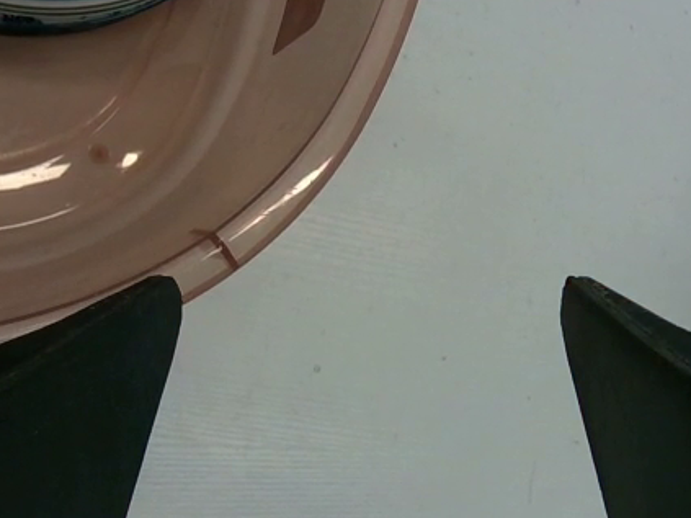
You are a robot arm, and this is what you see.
Of the two, pixel 520,368 and pixel 113,245, the one nearest the camera is pixel 113,245.
The distance between the lens and pixel 157,285 is 14.3 centimetres.
From where the picture was taken, pixel 342,69 is about 21.8 centimetres away.
In camera coordinates, pixel 309,433 has a depth of 36.0 centimetres.
